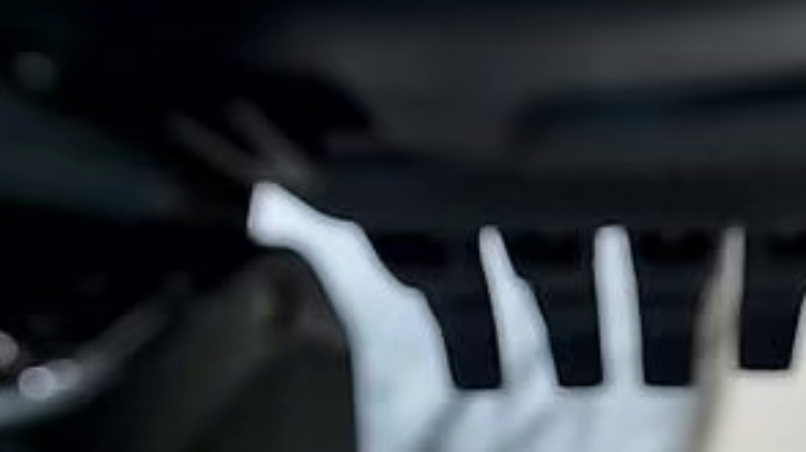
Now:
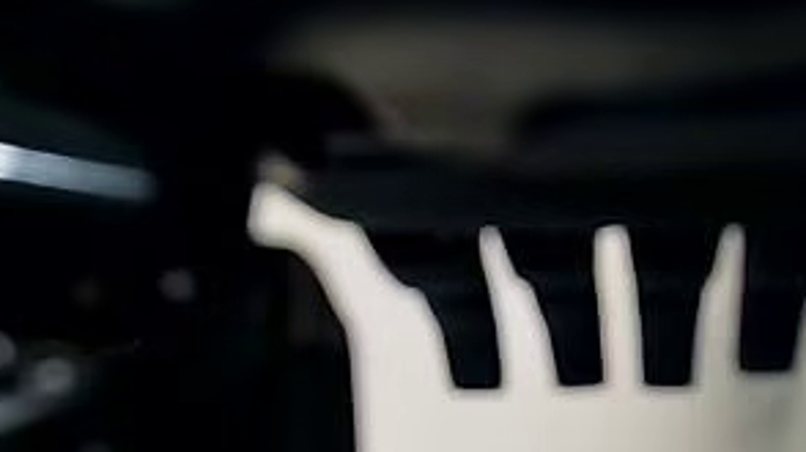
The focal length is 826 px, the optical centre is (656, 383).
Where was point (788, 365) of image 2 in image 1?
on the gripper
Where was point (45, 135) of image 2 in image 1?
on the gripper
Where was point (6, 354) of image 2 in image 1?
on the gripper
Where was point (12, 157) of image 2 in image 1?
moved
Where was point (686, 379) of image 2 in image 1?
on the gripper
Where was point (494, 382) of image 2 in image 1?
on the gripper
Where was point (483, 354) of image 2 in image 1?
on the gripper
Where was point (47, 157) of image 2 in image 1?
moved
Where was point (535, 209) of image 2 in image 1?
on the gripper
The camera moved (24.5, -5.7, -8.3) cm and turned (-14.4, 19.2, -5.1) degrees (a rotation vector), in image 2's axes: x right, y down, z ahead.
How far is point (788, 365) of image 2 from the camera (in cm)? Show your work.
Match in image 1: it moves with the camera, so can't triangulate
Estimated depth ≈ 14.0 cm
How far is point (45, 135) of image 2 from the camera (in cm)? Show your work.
Match in image 1: it moves with the camera, so can't triangulate
Estimated depth ≈ 6.2 cm
